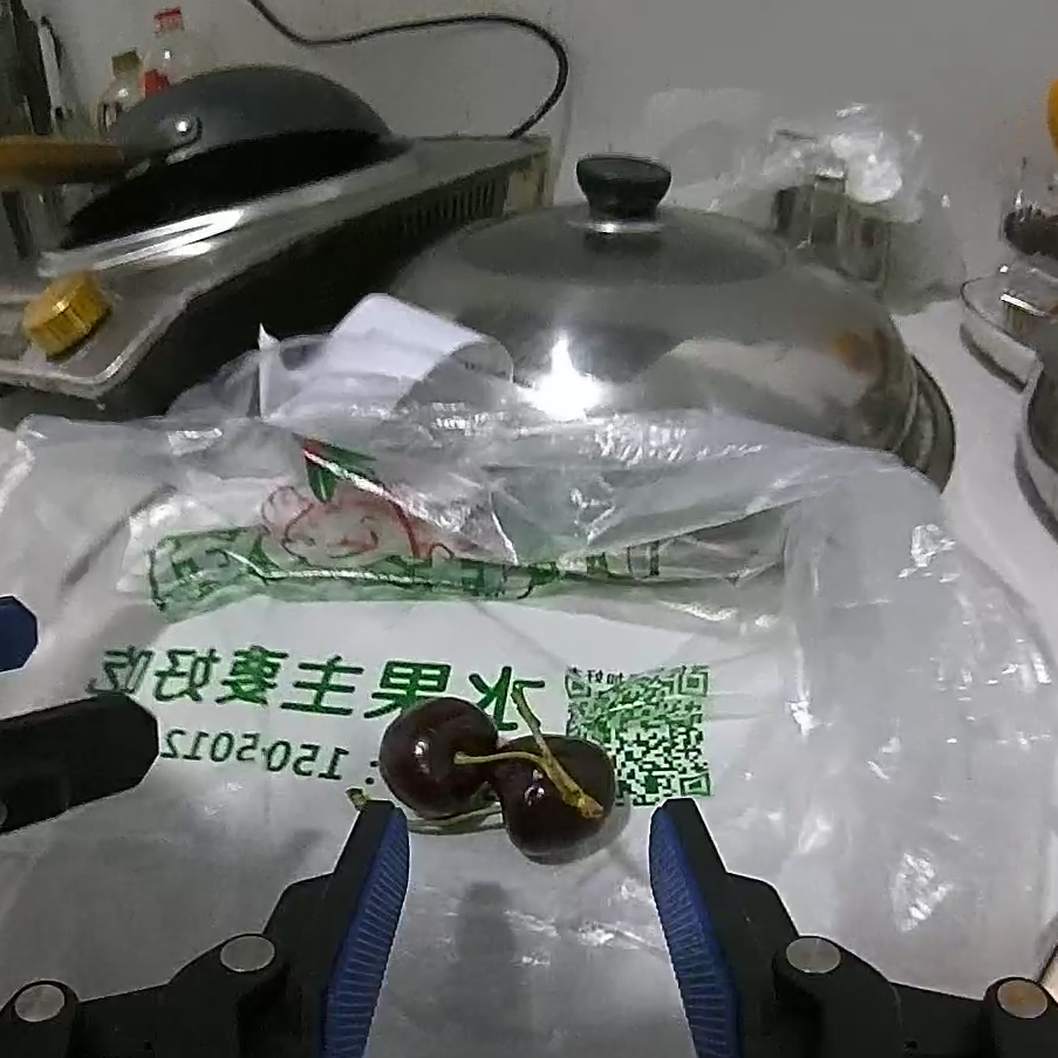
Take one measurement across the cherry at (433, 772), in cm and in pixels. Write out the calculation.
Actual span ~ 2.9 cm
Edge pixels: (426, 818), (446, 697)
Apparent span = sqrt((446 - 426)**2 + (818 - 697)**2) = 123 px
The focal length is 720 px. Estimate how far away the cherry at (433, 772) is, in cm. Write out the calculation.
Distance from the camera = focal length * actual span / apparent span = 720 * 2.9 / 123 = 17.0 cm
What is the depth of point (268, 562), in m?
0.226
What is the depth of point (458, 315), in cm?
26.7
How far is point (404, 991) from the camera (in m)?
0.143
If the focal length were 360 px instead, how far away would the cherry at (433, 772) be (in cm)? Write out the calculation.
Distance from the camera = focal length * actual span / apparent span = 360 * 2.9 / 123 = 8.5 cm
